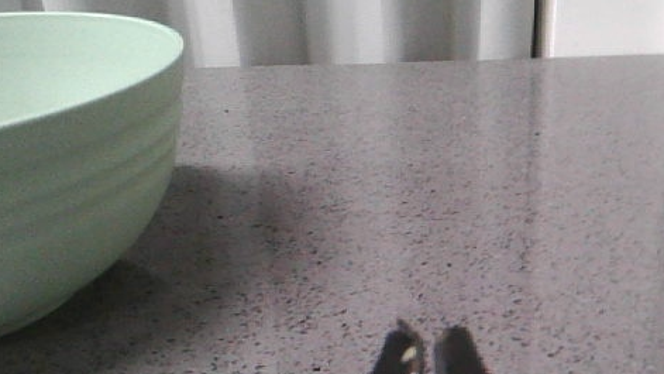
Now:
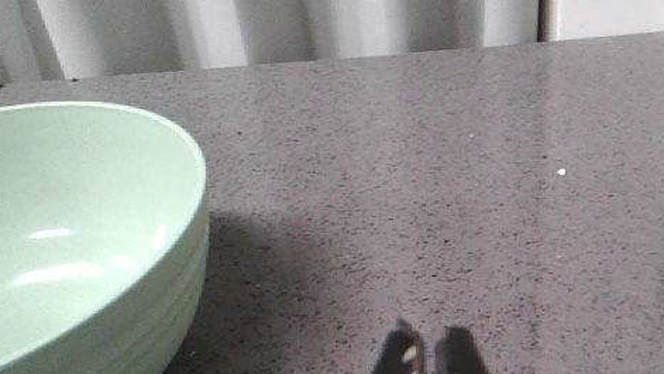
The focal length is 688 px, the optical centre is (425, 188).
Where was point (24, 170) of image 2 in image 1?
out of view
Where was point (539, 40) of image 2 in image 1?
[533, 57]
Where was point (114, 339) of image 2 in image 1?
[65, 160]
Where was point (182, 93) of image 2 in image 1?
hidden
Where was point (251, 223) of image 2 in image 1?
[230, 174]
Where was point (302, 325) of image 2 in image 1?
[275, 250]
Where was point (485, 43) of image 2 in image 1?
[480, 56]
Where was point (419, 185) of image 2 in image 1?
[408, 152]
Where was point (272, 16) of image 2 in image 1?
[270, 17]
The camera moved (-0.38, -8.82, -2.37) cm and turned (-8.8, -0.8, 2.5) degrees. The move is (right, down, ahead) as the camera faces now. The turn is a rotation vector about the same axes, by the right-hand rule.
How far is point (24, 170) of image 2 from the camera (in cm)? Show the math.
In image 1: out of view, so can't triangulate
Estimated depth ≈ 36.4 cm
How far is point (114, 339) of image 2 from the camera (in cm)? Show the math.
In image 1: (65, 160)
Lens distortion: small
Corrected for the turn = (65, 160) rotated by (8.8, 0.8, -2.5) degrees = (68, 69)
Parallax in y = 69 - 339 = -270 px
Pixels from centre = 69 - 188 = -119 px
Depth = (focal length · move down - pixels from centre · move ahead) / parallax = (688 · (-8.82) - (-119) · (-2.37)) / (-270) = (-6068.16 - 282.03) / (-270) = -6350.19 / (-270) = 23.5 cm
